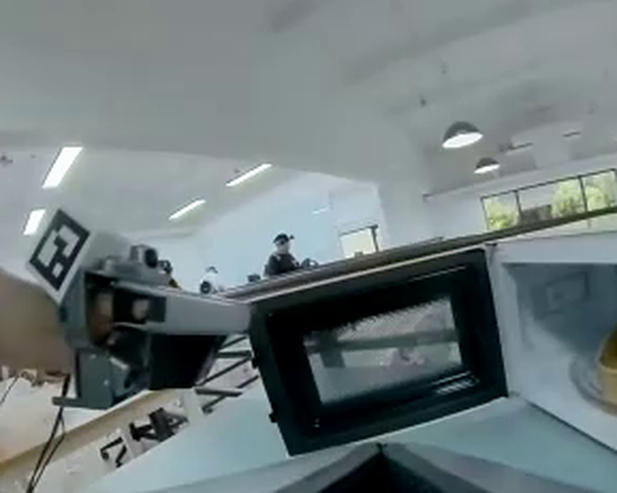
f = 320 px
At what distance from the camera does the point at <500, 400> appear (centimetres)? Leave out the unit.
39.6
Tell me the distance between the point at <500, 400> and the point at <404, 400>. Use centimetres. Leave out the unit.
15.3
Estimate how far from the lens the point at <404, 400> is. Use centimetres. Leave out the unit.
42.0
